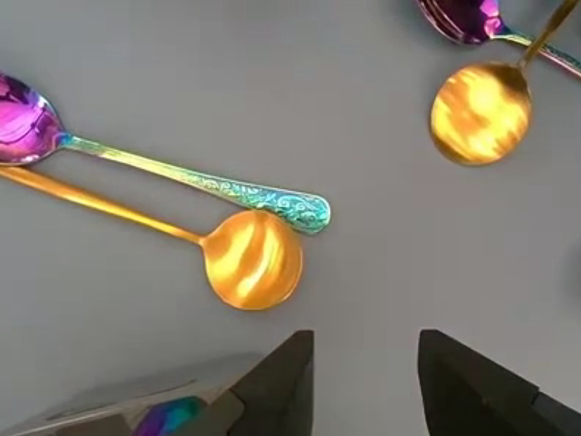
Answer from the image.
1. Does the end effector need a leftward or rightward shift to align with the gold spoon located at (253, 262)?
Left.
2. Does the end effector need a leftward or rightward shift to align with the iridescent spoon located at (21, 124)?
Left.
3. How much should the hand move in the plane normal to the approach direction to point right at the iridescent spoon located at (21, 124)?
Left: 14.6 centimeters, up: 4.3 centimeters.
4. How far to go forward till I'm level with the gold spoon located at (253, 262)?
11.7 centimeters.
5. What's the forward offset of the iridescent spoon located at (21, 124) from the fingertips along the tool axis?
12.4 centimeters.
